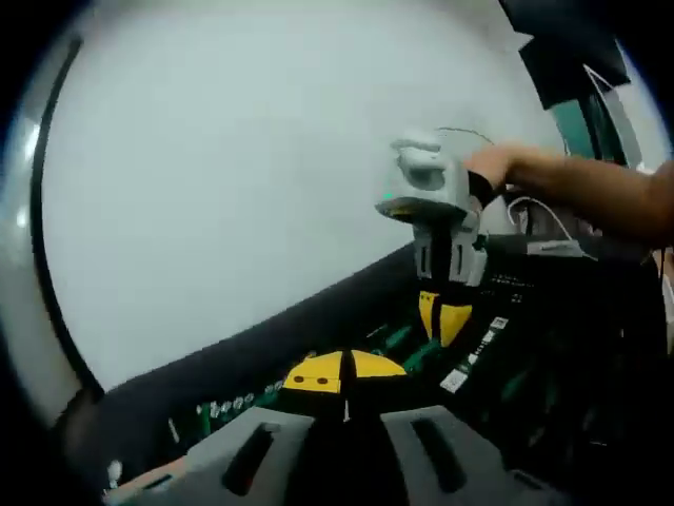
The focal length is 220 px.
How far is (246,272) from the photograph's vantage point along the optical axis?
498 millimetres

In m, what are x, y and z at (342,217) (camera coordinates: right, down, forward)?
(0.004, -0.094, 0.578)

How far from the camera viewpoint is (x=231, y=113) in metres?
0.43

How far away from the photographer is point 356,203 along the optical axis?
58.9 cm

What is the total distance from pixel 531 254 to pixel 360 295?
30.9cm

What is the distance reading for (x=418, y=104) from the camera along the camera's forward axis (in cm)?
63.2

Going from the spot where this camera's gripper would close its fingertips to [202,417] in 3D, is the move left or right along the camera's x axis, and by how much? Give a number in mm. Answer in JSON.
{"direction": "left", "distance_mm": 163}

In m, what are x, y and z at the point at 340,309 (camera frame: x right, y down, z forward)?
(-0.001, 0.097, 0.382)

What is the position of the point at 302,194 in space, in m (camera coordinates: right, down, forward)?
(-0.095, -0.146, 0.533)

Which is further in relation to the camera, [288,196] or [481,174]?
[288,196]

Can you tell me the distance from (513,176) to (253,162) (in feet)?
1.70

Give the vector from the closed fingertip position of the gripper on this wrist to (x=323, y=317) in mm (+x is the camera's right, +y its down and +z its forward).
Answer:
(-27, 60, 249)

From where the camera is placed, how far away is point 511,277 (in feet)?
0.75

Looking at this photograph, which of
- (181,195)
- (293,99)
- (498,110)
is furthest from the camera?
(498,110)

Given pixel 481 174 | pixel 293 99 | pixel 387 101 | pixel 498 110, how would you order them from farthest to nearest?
pixel 498 110 → pixel 387 101 → pixel 293 99 → pixel 481 174

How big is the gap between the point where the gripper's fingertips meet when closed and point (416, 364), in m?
0.11

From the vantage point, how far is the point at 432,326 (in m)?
0.20

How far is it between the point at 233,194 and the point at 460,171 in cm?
47.6

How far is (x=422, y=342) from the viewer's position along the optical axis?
0.674 feet

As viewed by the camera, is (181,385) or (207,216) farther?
(207,216)

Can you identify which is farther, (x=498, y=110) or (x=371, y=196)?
(x=498, y=110)

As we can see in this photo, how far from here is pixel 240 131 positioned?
0.45 meters

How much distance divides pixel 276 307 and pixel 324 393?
1.617 feet

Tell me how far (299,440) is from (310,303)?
461mm

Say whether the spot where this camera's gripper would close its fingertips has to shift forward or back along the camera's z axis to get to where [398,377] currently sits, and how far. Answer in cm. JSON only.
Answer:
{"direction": "back", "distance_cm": 4.6}

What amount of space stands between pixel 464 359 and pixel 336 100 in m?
0.66

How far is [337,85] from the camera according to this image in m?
0.53
